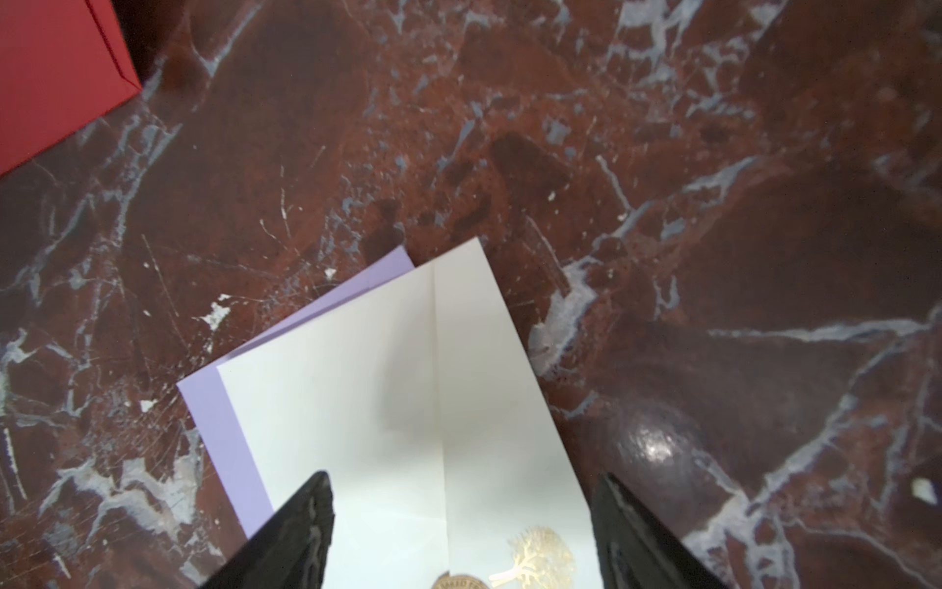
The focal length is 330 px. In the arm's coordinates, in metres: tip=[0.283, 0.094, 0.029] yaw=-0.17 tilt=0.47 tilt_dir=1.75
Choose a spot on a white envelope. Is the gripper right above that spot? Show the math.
White envelope: at (407, 408)
Going straight down, the gripper lands at: (472, 449)
Gap right in the picture ≈ -0.024 m
Gap up in the picture ≈ 0.012 m
Picture right, in the arm's axes = (cos(yaw), sin(yaw)) = (cos(-0.17), sin(-0.17)) = (0.986, -0.169)
Picture up, in the arm's axes = (-sin(yaw), cos(yaw)) = (0.169, 0.986)
Move = gap right × picture right + gap up × picture up = -0.024 × (0.986, -0.169) + 0.012 × (0.169, 0.986) = (-0.022, 0.016) m
Target = tip + move = (0.283, 0.094) + (-0.022, 0.016) = (0.261, 0.110) m
Length of the move = √((-0.022)² + 0.016²) = 0.027 m
Lined up (within 0.02 m)? 0.027 ≥ 0.02, so no
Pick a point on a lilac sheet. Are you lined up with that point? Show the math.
Lilac sheet: at (224, 408)
Going straight down, the gripper lands at: (472, 449)
Gap right in the picture ≈ -0.101 m
Gap up in the picture ≈ 0.007 m
Picture right, in the arm's axes = (cos(yaw), sin(yaw)) = (cos(-0.17), sin(-0.17)) = (0.986, -0.169)
Picture up, in the arm's axes = (-sin(yaw), cos(yaw)) = (0.169, 0.986)
Move = gap right × picture right + gap up × picture up = -0.101 × (0.986, -0.169) + 0.007 × (0.169, 0.986) = (-0.098, 0.024) m
Target = tip + move = (0.283, 0.094) + (-0.098, 0.024) = (0.185, 0.118) m
Length of the move = √((-0.098)² + 0.024²) = 0.101 m
Lined up (within 0.02 m)? 0.101 ≥ 0.02, so no
